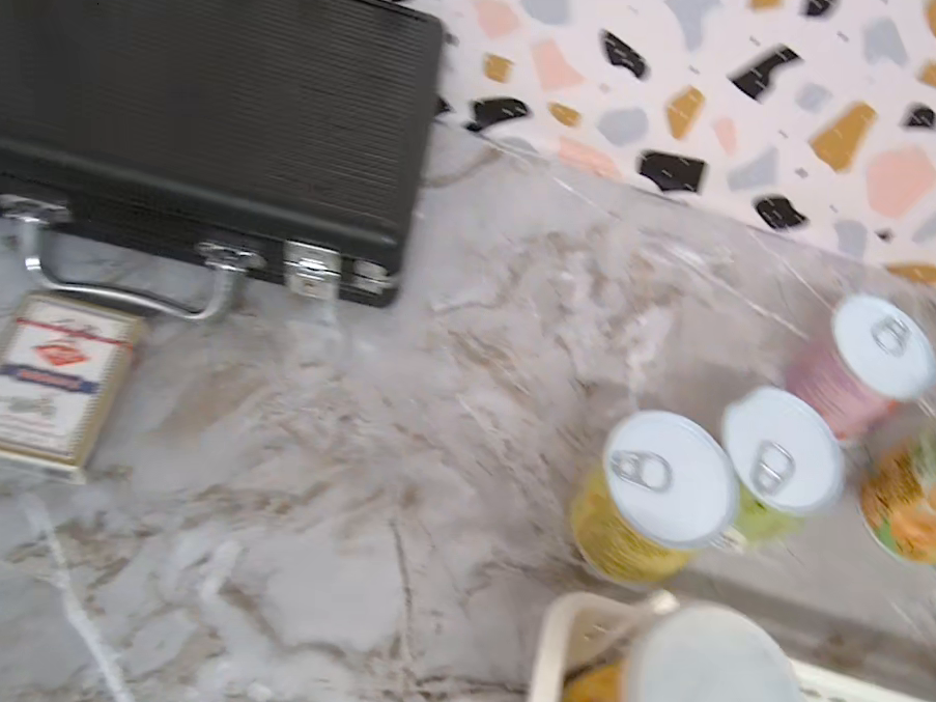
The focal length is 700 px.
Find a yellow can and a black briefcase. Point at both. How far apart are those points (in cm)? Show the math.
Yellow can: at (658, 492), depth ≈ 36.3 cm
Black briefcase: at (98, 81), depth ≈ 38.8 cm
Offset in the image plane ≈ 37.2 cm
Depth offset = 38.8 - 36.3 = 2.5 cm
Total distance = sqrt(offset in the image plane^2 + depth offset^2) = sqrt(37.2^2 + 2.5^2) = 37.3 cm
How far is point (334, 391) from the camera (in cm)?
40.8
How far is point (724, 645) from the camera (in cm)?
23.9
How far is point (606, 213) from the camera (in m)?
0.535
